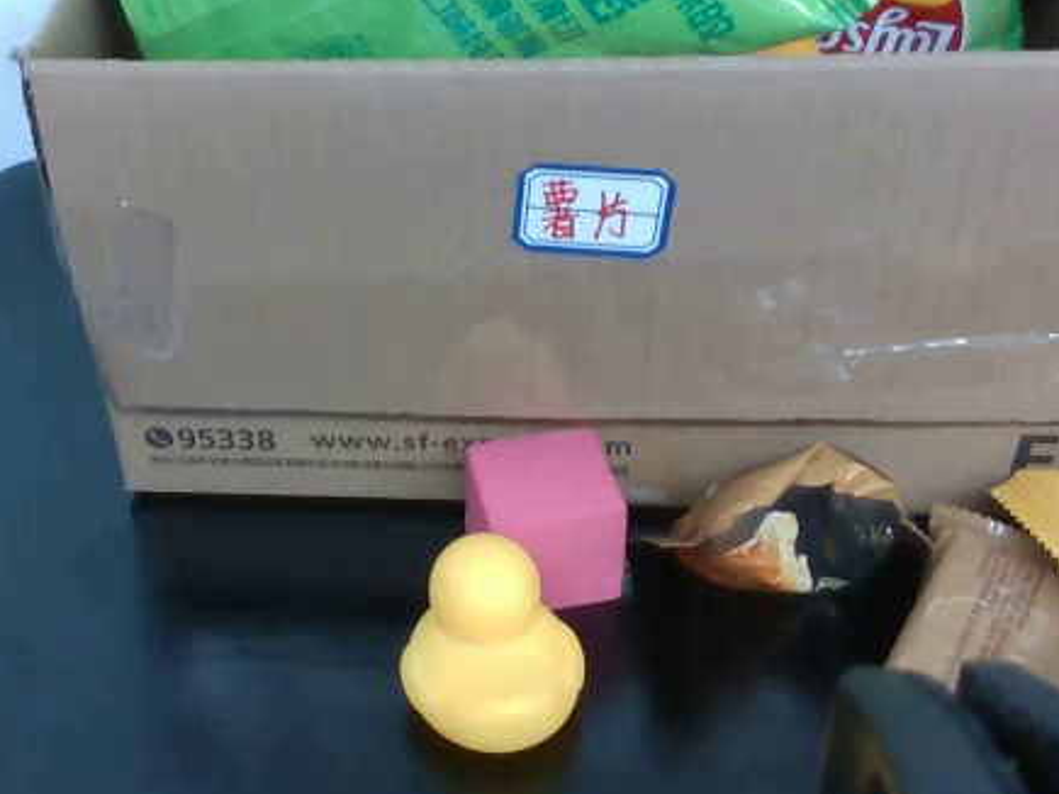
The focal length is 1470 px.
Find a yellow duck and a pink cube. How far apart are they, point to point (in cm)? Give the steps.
Yellow duck: pixel (490, 653), depth ≈ 36.4 cm
Pink cube: pixel (546, 515), depth ≈ 38.6 cm
Offset in the image plane ≈ 3.7 cm
Depth offset = 38.6 − 36.4 = 2.2 cm
Total distance = √(offset in the image plane² + depth offset²) = √(3.7² + 2.2²) = 4.3 cm
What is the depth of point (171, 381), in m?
0.409
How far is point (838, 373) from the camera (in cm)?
38.3
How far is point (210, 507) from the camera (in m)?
0.444
